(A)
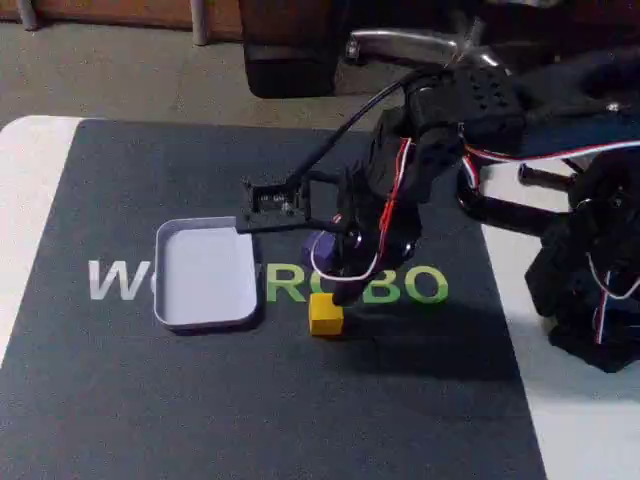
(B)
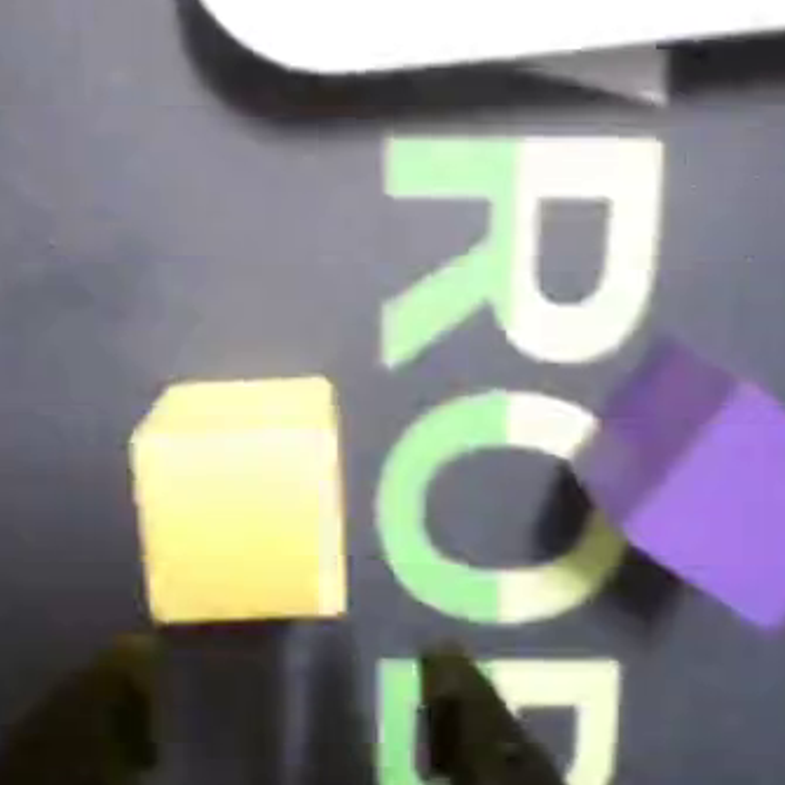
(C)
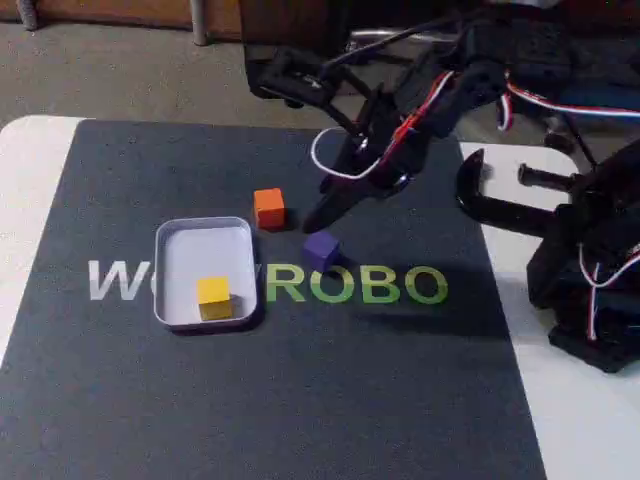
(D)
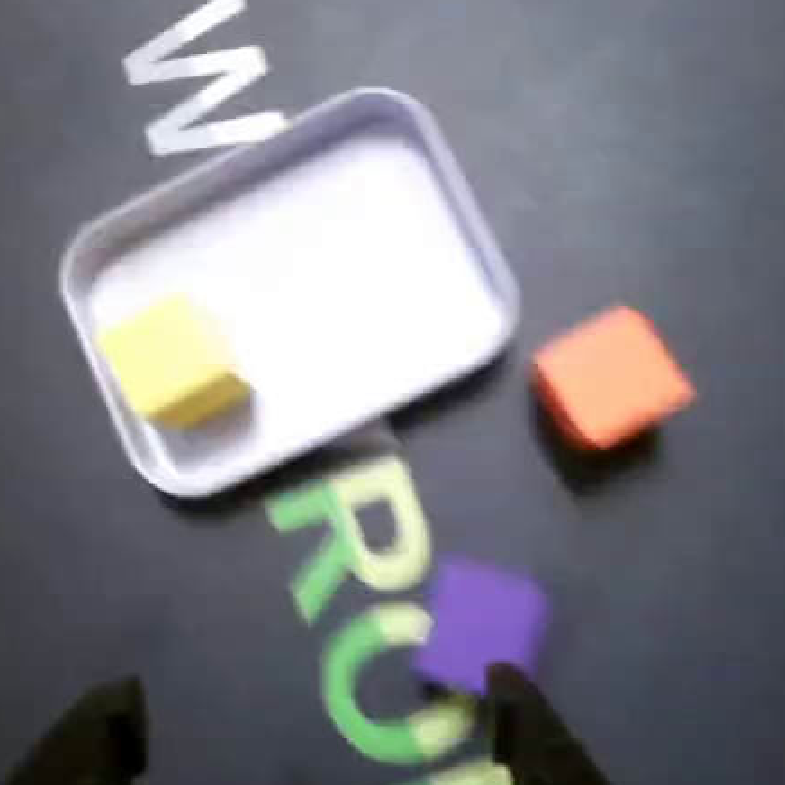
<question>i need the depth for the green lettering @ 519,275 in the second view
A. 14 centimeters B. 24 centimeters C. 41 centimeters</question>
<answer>A</answer>
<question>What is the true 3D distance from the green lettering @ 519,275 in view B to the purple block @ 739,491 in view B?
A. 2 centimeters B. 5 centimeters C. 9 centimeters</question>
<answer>B</answer>
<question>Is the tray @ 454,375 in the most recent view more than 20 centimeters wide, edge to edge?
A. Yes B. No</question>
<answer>B</answer>
